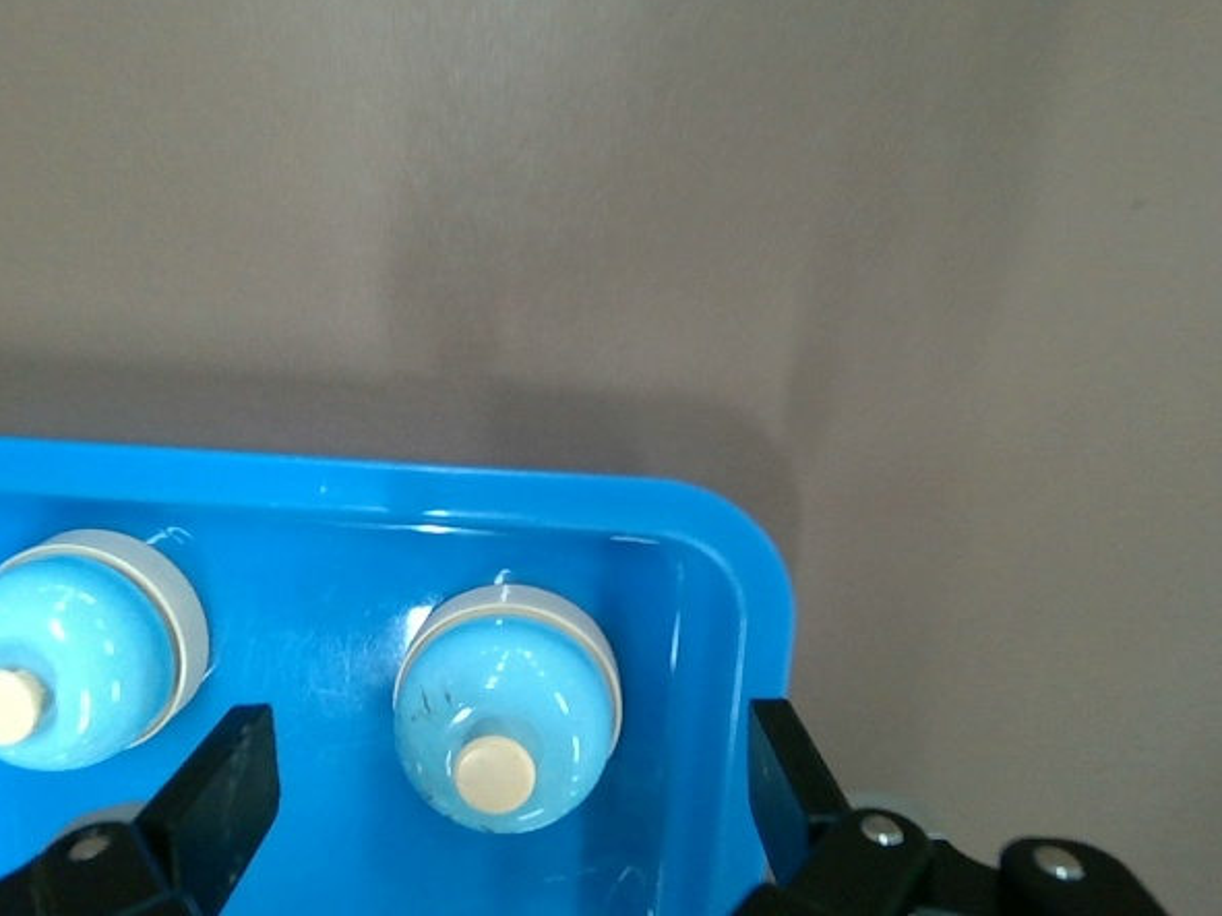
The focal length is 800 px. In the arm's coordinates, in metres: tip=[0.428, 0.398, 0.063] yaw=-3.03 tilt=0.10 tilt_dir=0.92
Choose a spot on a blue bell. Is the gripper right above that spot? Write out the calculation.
Blue bell: pixel (503, 710)
Spot straight below the gripper: (530, 636)
Offset right in the picture ≈ -0.006 m
Offset up in the picture ≈ -0.013 m
Picture right, in the arm's axes = (cos(yaw), sin(yaw)) = (cos(-3.03), sin(-3.03)) = (-0.994, -0.111)
Picture up, in the arm's axes = (-sin(yaw), cos(yaw)) = (0.111, -0.994)
Move = offset right · picture right + offset up · picture up = -0.006 · (-0.994, -0.111) + (-0.013) · (0.111, -0.994) = (0.005, 0.014) m
Target = tip + move = (0.428, 0.398) + (0.005, 0.014) = (0.433, 0.412) m
Length of the move = √(0.005² + 0.014²) = 0.015 m
Lined up (within 0.02 m)? 0.015 < 0.02, so yes
